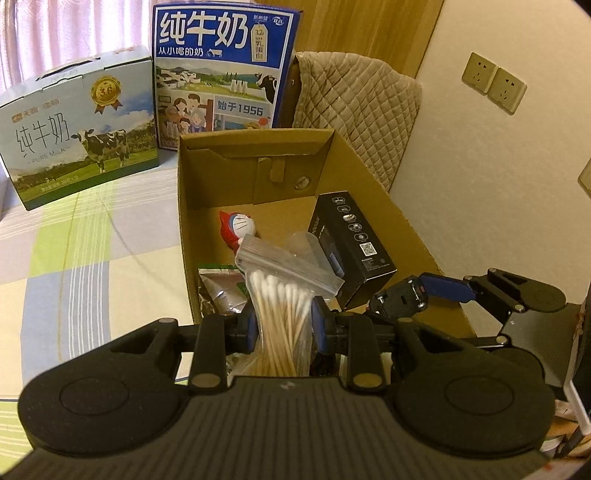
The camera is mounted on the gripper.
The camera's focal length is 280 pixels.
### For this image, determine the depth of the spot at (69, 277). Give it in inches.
11.1 in or so.

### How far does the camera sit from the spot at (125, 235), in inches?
Around 13.5 in.

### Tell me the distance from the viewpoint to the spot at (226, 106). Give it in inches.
15.9 in, roughly.

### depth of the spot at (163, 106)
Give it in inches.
It's 16.1 in away.

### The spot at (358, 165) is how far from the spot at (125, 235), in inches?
Somewhere around 13.0 in.

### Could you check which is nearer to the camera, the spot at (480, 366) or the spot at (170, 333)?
The spot at (480, 366), I think.

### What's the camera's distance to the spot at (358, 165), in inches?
Somewhere near 13.0 in.

